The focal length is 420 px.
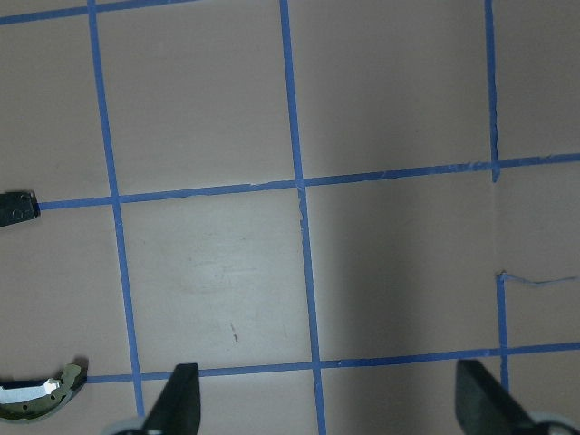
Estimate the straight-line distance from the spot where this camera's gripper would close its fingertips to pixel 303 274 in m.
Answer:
0.378

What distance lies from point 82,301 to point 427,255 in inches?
17.85

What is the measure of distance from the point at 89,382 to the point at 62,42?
0.445 metres

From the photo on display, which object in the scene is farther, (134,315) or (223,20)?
(134,315)

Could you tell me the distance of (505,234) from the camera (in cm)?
52.5

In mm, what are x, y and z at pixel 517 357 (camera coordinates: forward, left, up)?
(539, -289, -182)

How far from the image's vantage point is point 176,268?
1.784 ft

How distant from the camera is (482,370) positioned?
134 millimetres

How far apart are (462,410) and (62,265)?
54.5 cm

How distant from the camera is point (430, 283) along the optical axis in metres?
0.534

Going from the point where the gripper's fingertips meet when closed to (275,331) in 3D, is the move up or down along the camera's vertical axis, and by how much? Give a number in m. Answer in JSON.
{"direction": "down", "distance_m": 0.091}

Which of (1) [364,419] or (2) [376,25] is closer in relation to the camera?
(2) [376,25]

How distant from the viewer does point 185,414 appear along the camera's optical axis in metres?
0.127

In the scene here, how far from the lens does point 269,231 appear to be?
53.5cm

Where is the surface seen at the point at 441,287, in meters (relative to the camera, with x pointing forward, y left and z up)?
(0.534, -0.188, -0.091)

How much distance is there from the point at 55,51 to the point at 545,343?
0.723 meters

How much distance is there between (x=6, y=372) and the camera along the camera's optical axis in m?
0.565

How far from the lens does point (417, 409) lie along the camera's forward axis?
0.550 metres

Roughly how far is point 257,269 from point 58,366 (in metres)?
0.302

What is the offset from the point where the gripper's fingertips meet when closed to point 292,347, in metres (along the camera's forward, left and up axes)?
(0.388, 0.014, -0.113)

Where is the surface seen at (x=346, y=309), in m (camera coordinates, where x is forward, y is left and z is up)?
(0.541, -0.068, -0.120)

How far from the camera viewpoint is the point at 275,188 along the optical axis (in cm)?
53.0

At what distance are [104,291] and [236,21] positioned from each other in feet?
1.256

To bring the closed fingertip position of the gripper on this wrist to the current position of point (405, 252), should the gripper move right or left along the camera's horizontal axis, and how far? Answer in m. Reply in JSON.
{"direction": "right", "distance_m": 0.130}
